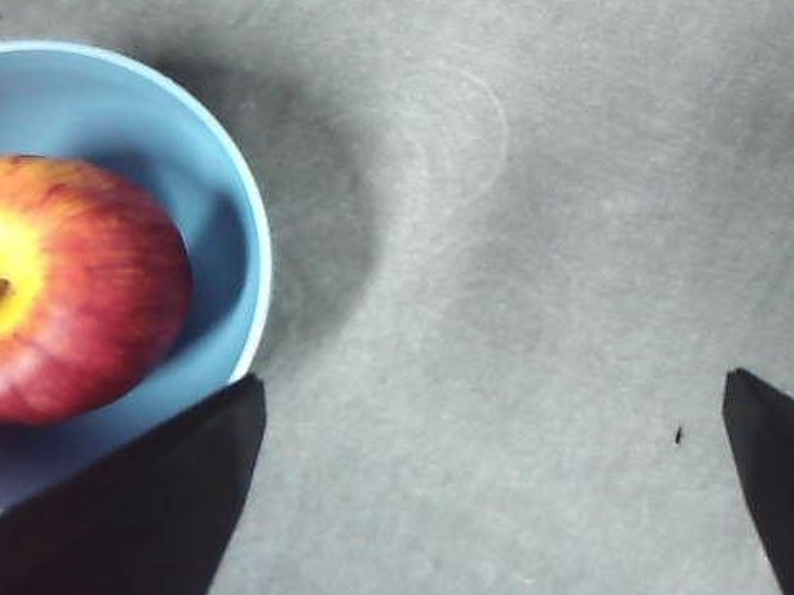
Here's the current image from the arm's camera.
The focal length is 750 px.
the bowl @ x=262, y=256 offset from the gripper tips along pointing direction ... 7.1 centimeters.
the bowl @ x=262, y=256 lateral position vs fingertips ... 6.1 centimeters left.
